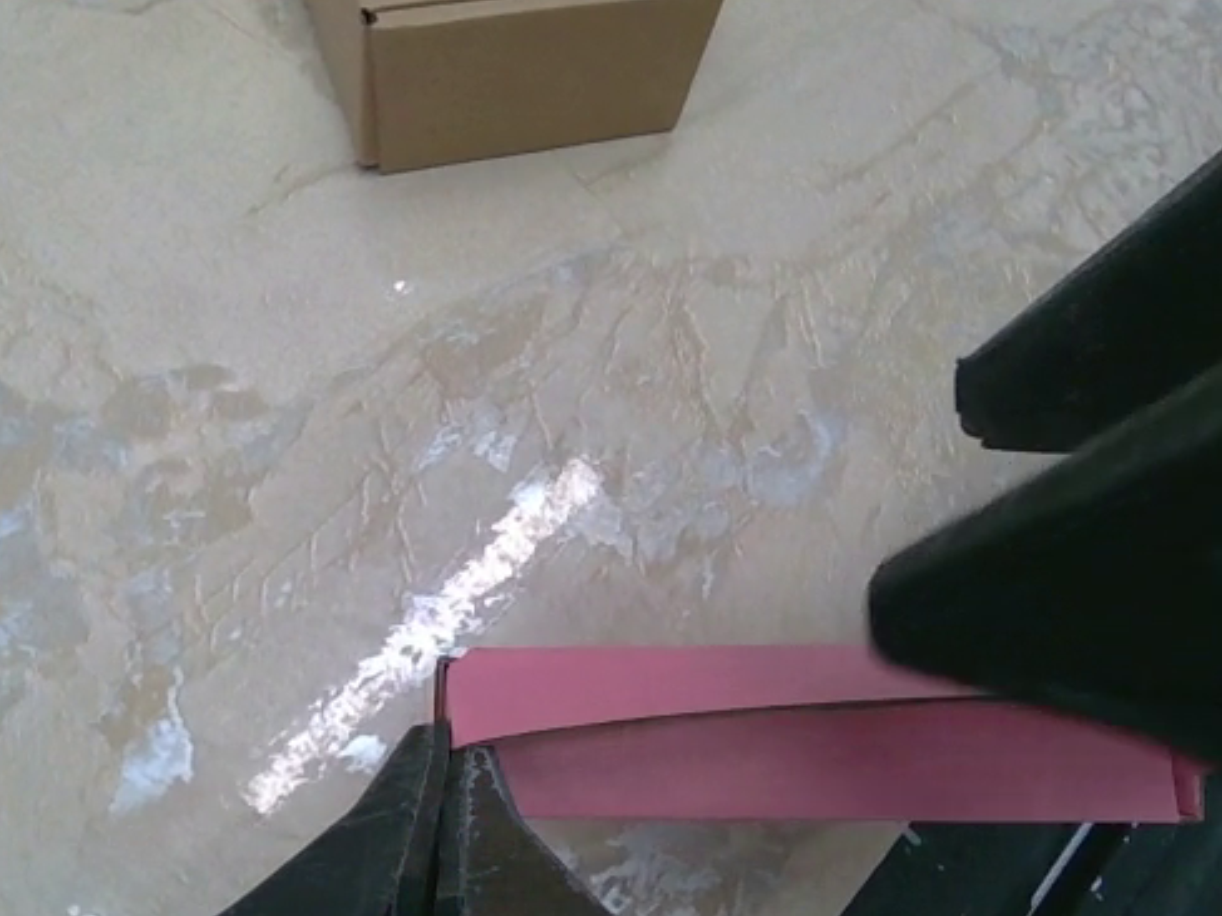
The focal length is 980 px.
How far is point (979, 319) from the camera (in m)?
0.282
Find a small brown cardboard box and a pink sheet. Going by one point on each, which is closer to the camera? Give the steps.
Small brown cardboard box: pixel (452, 71), depth ≈ 24.7 cm
Pink sheet: pixel (603, 734), depth ≈ 15.2 cm
Depths: 15.2 < 24.7
Closer to the camera: pink sheet
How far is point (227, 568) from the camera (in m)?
0.240
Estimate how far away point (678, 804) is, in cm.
15.4
